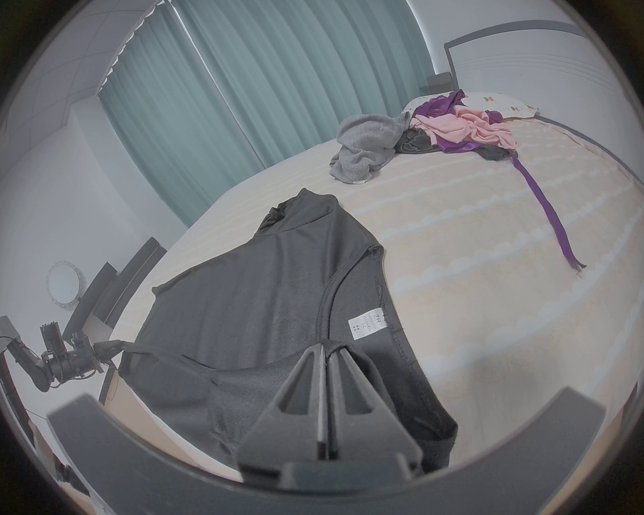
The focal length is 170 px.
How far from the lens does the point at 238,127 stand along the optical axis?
125.7cm

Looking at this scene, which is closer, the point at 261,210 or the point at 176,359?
the point at 176,359

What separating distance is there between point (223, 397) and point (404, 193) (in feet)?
1.164

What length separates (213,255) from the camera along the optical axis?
1.313 feet

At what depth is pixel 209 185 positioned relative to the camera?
1.699m

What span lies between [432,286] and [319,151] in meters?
0.921

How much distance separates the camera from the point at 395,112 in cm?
112.3

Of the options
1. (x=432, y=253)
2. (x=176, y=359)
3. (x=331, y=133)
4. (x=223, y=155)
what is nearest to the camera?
(x=432, y=253)

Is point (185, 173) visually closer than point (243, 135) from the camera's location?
No

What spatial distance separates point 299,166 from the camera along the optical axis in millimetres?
731

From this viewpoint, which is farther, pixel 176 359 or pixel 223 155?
pixel 223 155

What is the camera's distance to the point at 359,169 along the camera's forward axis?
31.8 centimetres

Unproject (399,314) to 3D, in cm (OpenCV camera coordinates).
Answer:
(6.8, 4.9, 13.7)

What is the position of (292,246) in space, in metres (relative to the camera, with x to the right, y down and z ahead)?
(-0.044, -0.017, 0.266)

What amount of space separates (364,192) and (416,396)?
30.6cm

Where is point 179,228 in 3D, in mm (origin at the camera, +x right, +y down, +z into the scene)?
(-2078, -416, 2080)

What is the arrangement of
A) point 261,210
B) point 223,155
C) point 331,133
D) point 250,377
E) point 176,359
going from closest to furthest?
point 250,377, point 176,359, point 261,210, point 331,133, point 223,155

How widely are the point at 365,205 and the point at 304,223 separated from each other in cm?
10.9

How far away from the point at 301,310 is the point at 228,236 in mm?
373

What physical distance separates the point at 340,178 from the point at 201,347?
40.6 centimetres

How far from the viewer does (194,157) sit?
1.457 m

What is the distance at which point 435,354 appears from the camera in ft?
0.338

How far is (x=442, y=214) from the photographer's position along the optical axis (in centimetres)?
19.2
